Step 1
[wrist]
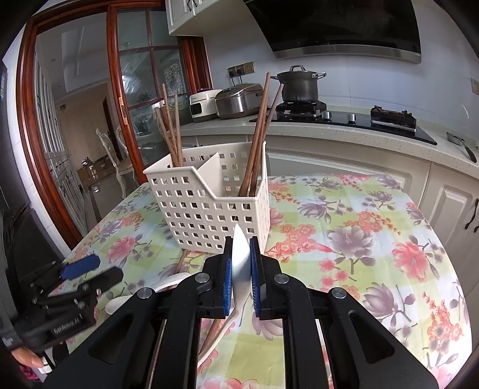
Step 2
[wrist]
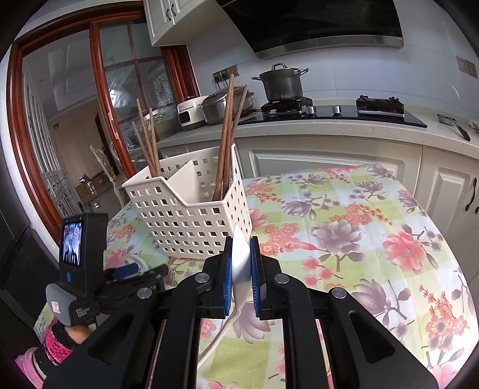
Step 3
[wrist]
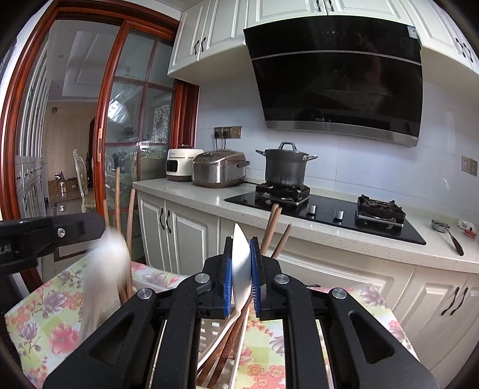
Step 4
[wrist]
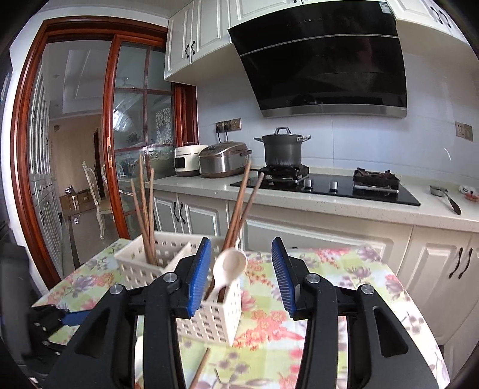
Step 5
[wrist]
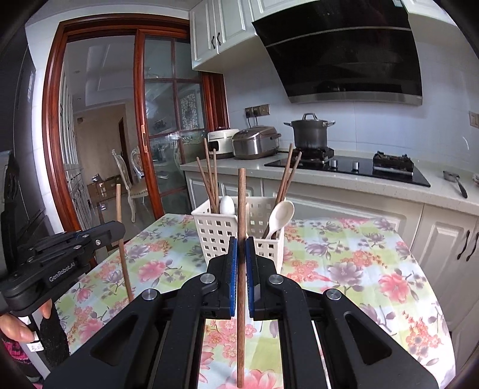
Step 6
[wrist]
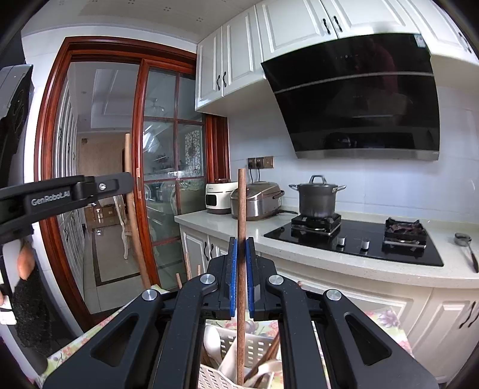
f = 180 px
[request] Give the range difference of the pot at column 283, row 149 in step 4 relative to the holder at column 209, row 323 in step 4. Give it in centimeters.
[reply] About 64.4 cm.
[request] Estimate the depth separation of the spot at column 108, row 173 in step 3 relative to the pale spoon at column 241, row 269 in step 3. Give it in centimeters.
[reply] About 97.2 cm.
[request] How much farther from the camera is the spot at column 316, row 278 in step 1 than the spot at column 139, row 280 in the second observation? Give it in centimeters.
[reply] 4.5 cm.
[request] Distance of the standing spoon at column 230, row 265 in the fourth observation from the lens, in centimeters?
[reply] About 19.6 cm.
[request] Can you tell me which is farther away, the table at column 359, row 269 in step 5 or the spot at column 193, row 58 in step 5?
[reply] The spot at column 193, row 58 in step 5.
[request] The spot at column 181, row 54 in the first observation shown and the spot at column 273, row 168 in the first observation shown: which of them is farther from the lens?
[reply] The spot at column 181, row 54 in the first observation shown.
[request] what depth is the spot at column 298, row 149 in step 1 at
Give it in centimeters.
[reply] About 66.0 cm.
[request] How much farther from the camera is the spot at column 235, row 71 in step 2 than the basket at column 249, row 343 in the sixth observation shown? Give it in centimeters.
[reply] 93.8 cm.
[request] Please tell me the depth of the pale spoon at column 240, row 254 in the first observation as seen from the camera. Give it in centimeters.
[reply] About 10.5 cm.
